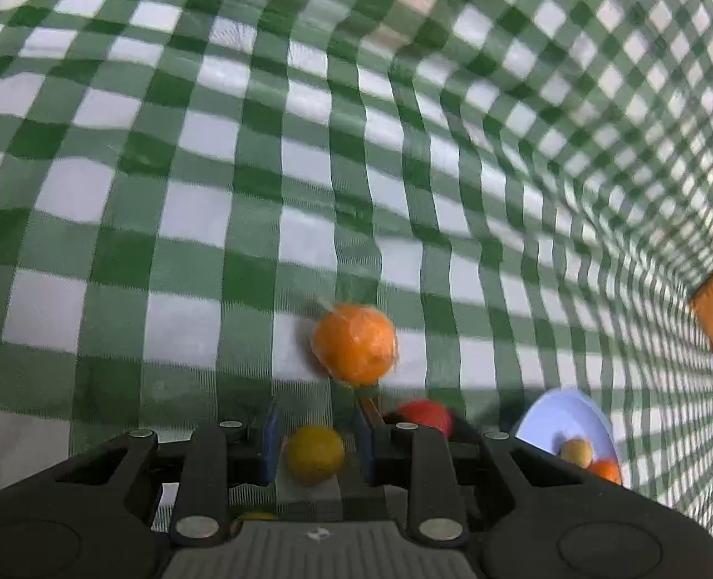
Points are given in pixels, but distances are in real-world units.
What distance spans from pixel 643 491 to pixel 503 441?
443 mm

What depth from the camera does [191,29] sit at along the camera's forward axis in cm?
23.8

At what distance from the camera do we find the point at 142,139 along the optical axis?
182mm

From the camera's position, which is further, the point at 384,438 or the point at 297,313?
the point at 297,313

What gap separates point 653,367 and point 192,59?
25.66 inches

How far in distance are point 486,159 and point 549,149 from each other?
150 mm

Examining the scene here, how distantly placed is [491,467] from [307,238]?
16.1 cm

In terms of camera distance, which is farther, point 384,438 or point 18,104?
point 18,104

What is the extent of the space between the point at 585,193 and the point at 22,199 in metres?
0.604

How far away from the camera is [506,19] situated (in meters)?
0.304

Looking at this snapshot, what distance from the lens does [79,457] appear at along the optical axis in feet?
0.229

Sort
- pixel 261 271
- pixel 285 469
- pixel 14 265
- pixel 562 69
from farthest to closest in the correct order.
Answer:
pixel 562 69 > pixel 261 271 > pixel 285 469 > pixel 14 265

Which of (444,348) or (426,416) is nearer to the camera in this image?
(426,416)

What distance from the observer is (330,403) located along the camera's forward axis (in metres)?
0.195

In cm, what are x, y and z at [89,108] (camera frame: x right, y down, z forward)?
(-13.8, -9.8, 16.9)

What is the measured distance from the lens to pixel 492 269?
1.001ft

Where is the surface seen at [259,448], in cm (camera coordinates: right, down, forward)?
(-2.3, 3.9, 9.4)

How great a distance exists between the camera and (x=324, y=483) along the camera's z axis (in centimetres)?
17.6

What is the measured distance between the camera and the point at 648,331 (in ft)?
1.706

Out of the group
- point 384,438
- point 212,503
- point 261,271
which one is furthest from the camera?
point 261,271

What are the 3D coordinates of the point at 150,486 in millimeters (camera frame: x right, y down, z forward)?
(-44, 43, 74)

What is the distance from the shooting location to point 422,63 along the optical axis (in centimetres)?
33.9

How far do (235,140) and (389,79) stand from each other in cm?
18.3
